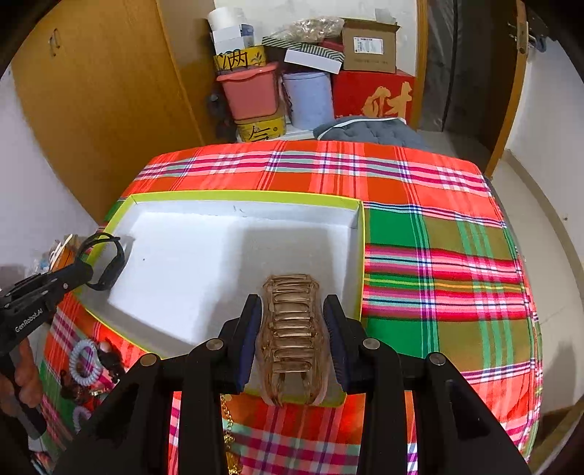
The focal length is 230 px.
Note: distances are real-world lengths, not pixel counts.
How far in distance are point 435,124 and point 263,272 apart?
5.743 ft

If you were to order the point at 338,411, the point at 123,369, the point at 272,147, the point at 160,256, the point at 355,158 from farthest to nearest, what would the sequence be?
the point at 272,147 → the point at 355,158 → the point at 160,256 → the point at 123,369 → the point at 338,411

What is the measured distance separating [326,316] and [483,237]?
0.200 meters

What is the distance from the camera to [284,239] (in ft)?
0.649

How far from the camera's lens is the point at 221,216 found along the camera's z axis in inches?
8.80

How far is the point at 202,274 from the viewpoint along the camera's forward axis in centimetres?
18.8

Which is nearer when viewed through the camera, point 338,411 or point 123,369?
point 338,411

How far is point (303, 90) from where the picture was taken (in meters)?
0.717

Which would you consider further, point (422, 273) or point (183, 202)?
point (183, 202)

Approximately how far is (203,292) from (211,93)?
0.776m

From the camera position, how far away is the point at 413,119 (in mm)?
898

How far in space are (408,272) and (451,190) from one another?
136 mm

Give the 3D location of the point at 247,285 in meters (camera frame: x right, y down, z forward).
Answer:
(-0.035, 0.032, 0.176)

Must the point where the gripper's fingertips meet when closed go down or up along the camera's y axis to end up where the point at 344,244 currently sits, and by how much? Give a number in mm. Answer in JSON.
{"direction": "up", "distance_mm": 37}

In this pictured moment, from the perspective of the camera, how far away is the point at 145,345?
15.1cm

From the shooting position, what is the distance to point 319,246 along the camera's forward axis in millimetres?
190

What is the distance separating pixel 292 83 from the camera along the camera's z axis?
70.2 cm

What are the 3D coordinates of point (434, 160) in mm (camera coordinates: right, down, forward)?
(197, -115, 245)

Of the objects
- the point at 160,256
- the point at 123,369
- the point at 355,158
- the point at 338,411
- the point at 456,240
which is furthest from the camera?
the point at 355,158

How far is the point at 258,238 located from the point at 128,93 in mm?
666

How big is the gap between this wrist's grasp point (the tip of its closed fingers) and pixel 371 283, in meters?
0.073

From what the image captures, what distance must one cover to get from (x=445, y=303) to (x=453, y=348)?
38 mm

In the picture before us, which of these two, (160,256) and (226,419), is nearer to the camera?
(226,419)

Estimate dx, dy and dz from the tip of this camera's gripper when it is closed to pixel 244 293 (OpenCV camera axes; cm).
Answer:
(-3.8, 0.1, 4.4)

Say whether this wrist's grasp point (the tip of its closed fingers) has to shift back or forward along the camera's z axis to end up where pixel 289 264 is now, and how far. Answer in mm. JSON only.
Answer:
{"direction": "forward", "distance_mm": 54}

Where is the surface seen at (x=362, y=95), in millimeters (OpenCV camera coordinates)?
(314, -653, 785)

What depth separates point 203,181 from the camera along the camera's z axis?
0.276m
